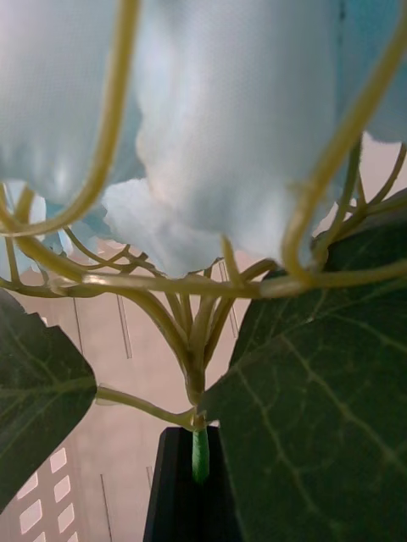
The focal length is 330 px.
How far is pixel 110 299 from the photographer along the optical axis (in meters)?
0.342

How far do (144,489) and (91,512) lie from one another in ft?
0.196

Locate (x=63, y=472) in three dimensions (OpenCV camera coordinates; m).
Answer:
(-0.132, 0.192, 0.313)

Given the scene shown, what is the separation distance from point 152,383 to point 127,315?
0.072 meters

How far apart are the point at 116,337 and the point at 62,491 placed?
14.8 centimetres

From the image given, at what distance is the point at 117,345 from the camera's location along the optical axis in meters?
0.337

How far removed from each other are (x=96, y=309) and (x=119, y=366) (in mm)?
63

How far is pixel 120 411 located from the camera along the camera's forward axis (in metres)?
0.330

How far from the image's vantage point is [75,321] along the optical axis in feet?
1.138

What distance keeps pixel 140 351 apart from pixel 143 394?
0.042 m

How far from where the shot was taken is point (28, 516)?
266 millimetres

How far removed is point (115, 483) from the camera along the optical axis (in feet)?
1.059

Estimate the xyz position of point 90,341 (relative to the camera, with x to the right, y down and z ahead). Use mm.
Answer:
(-115, 73, 342)

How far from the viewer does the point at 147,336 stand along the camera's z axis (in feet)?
1.091

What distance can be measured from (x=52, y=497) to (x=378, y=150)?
447 mm

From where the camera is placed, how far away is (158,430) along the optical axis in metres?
0.322

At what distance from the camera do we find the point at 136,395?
1.079ft

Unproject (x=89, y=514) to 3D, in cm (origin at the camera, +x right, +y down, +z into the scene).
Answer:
(-11.0, 23.9, 32.2)
